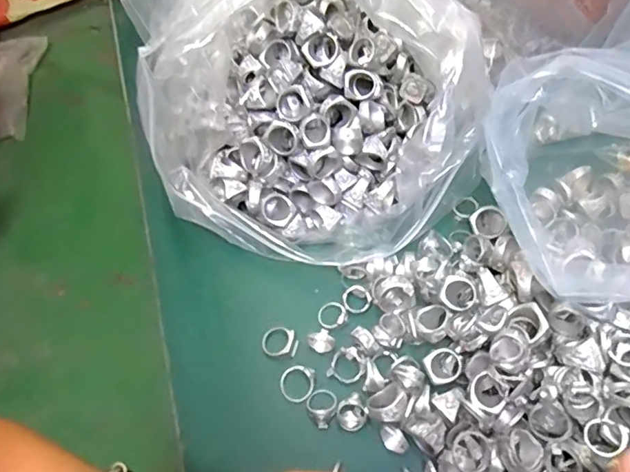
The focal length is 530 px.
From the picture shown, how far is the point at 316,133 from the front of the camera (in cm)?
41.7

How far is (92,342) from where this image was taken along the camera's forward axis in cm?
117.0

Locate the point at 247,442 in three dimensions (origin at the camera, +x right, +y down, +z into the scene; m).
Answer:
(-0.045, 0.139, 0.371)

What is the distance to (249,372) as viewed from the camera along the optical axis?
1.278 ft

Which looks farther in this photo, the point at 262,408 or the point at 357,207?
the point at 357,207

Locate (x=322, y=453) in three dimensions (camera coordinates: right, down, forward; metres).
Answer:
(0.006, 0.145, 0.365)

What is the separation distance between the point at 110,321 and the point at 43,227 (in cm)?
29.2

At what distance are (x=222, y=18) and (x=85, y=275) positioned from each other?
3.357 ft

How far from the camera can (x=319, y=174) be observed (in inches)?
16.48

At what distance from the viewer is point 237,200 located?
425 millimetres

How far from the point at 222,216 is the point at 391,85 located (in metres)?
0.182

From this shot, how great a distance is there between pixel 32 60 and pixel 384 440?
148.4cm

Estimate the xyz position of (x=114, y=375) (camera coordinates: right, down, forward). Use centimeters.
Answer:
(-42.8, 29.9, 118.4)

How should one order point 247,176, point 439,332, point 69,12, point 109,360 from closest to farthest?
1. point 439,332
2. point 247,176
3. point 109,360
4. point 69,12

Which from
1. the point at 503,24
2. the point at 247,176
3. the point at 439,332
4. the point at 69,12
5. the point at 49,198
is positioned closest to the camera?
the point at 439,332

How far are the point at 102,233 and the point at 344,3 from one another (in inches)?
39.27

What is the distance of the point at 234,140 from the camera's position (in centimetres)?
43.1

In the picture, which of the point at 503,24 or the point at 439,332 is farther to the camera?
the point at 503,24

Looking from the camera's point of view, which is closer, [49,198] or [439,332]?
[439,332]

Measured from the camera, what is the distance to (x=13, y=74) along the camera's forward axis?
57.23 inches

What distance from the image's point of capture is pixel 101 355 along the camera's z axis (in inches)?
46.54

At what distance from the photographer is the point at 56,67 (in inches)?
57.20

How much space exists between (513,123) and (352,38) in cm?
17.3
